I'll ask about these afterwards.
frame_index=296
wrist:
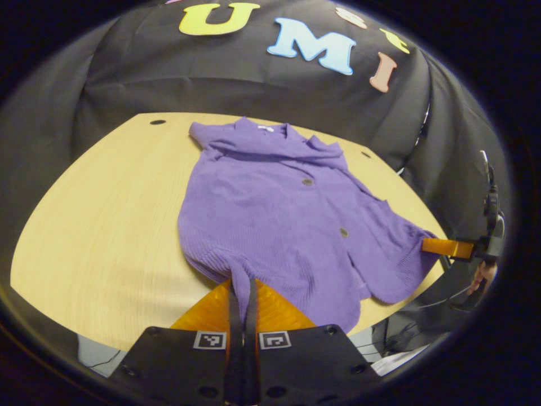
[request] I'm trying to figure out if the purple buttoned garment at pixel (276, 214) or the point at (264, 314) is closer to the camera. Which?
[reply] Looks like the point at (264, 314).
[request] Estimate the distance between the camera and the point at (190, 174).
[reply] 315 millimeters or so.
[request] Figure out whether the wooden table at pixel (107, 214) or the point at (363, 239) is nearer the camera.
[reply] The wooden table at pixel (107, 214) is nearer.
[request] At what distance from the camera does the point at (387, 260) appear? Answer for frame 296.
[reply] 266 millimeters.
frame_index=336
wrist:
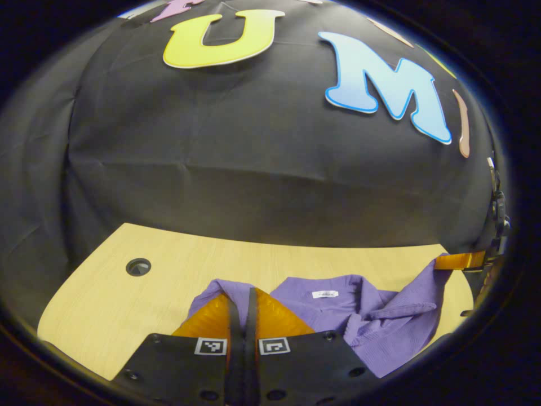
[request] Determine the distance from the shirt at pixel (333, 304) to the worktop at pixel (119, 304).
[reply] Approximately 389 millimeters.
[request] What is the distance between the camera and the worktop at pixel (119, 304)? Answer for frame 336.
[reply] Looks like 176 millimeters.
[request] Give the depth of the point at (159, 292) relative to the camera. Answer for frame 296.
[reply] It's roughly 147 millimeters from the lens.
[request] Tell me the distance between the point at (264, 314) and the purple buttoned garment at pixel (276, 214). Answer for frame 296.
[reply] They're about 198 millimeters apart.
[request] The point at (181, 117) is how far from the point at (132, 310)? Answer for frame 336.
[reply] The distance is about 468 millimeters.
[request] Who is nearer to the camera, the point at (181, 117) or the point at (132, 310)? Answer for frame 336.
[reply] The point at (132, 310) is nearer.
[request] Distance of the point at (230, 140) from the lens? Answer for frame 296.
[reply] The depth is 368 millimeters.
